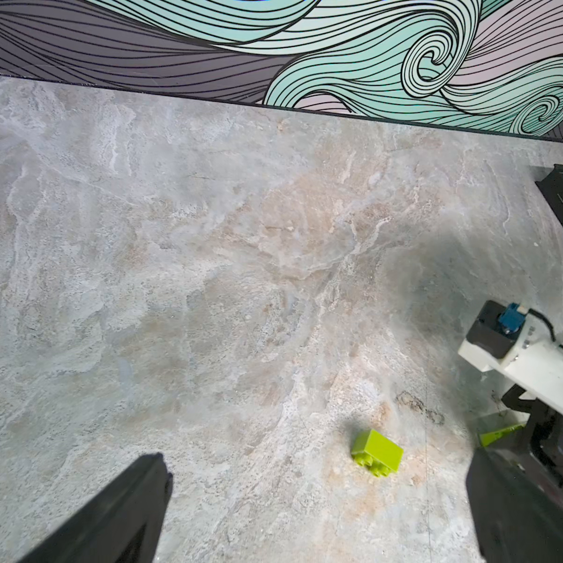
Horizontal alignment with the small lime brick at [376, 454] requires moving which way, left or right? right
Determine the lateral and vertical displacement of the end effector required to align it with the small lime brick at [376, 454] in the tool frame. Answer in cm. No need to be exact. right by 5; down by 15
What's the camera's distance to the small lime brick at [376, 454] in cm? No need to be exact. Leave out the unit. 26
